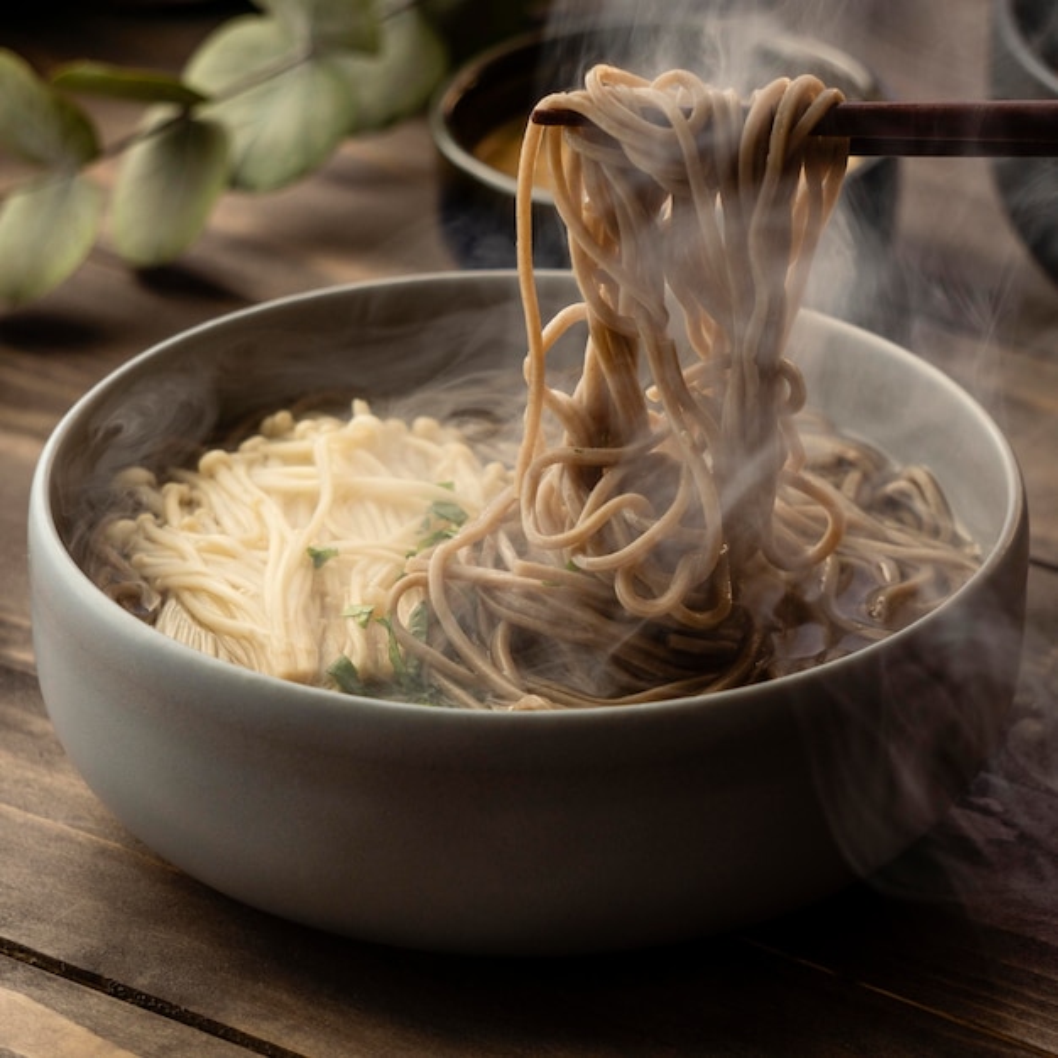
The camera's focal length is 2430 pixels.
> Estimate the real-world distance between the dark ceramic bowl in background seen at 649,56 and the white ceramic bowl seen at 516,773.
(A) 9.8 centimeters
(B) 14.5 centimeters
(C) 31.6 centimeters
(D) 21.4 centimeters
(C) 31.6 centimeters
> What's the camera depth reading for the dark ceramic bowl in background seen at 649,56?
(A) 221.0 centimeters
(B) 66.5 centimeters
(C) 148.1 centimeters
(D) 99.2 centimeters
(B) 66.5 centimeters
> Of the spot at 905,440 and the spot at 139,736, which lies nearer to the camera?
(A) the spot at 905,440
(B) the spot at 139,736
(B) the spot at 139,736
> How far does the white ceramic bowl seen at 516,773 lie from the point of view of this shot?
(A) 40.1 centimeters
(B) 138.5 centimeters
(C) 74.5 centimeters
(A) 40.1 centimeters
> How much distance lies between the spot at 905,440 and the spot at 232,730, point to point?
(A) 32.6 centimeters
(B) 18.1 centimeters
(B) 18.1 centimeters
